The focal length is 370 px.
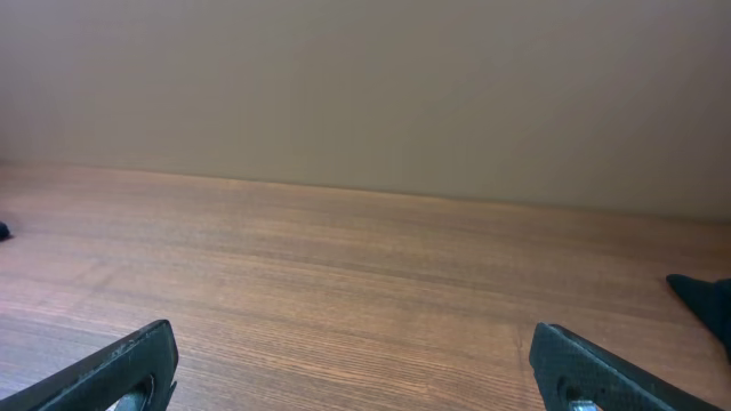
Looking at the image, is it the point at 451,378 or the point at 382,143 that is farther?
the point at 382,143

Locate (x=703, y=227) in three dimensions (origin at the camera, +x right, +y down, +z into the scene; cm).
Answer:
(49.5, 3.4, 53.3)

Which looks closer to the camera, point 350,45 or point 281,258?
point 281,258

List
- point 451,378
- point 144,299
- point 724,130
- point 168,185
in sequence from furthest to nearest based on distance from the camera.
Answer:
1. point 168,185
2. point 724,130
3. point 144,299
4. point 451,378

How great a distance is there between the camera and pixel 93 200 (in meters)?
0.610

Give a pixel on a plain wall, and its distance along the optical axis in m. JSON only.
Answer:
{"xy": [366, 79], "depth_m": 0.558}

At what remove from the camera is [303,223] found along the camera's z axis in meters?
0.538

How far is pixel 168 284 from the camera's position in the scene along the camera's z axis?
409 mm

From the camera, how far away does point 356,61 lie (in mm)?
548

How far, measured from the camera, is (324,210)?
0.576 metres

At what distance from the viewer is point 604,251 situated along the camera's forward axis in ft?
1.552

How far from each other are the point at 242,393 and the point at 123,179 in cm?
56.5

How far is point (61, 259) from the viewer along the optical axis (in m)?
0.453

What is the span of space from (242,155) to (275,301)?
35.8 centimetres

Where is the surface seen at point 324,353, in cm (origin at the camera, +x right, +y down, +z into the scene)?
(-3.3, 13.1, 32.6)

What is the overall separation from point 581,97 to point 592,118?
0.035 meters

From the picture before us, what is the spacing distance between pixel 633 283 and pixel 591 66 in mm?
284

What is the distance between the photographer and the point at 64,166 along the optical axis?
757mm
